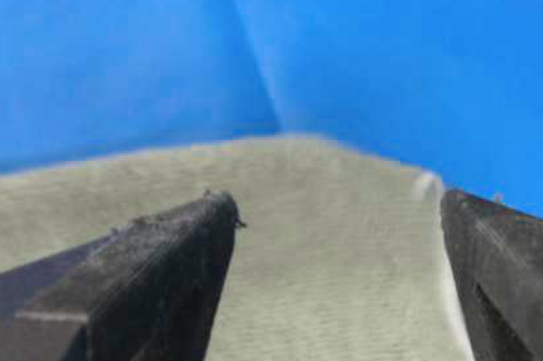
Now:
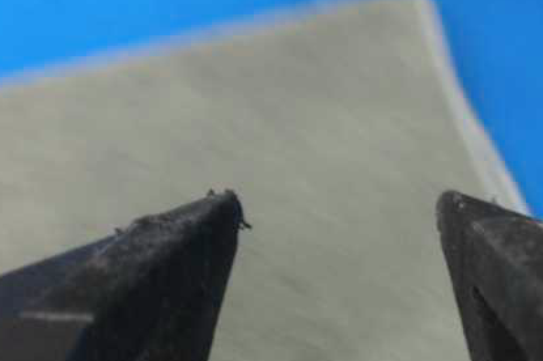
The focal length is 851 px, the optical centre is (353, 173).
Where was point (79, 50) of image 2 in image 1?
out of view
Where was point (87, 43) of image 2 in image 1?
out of view
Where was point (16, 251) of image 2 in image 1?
out of view
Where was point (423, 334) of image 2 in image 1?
out of view
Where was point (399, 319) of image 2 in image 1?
out of view
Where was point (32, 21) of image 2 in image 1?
out of view
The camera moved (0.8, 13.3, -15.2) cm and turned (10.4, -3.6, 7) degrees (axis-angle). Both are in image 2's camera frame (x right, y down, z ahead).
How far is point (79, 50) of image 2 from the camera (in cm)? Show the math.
In image 1: out of view, so can't triangulate
Depth ≈ 44.6 cm
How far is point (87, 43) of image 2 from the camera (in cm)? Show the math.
In image 1: out of view, so can't triangulate
Depth ≈ 44.8 cm
